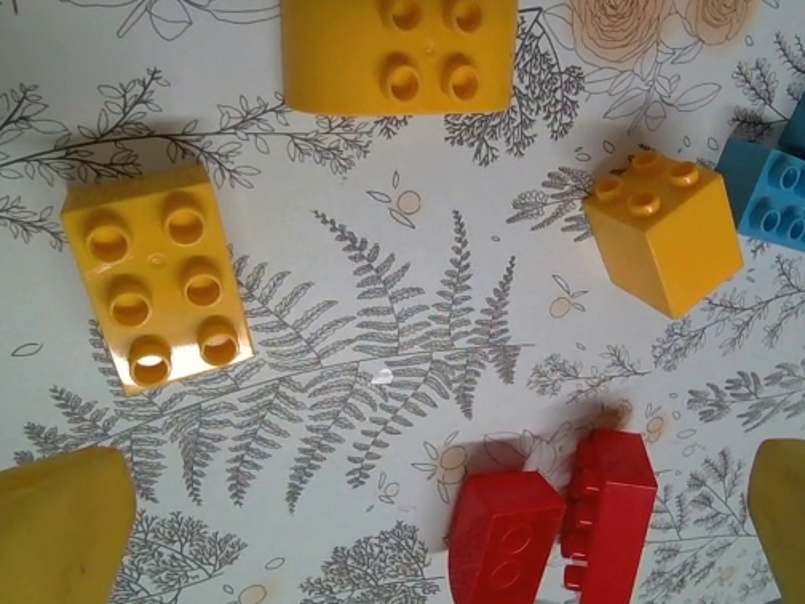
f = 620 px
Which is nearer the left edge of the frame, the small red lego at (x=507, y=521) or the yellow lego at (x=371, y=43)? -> The yellow lego.
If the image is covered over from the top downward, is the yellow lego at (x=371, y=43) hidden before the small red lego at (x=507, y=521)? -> Yes.
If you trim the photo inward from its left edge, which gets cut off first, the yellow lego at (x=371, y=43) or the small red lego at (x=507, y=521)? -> The yellow lego.
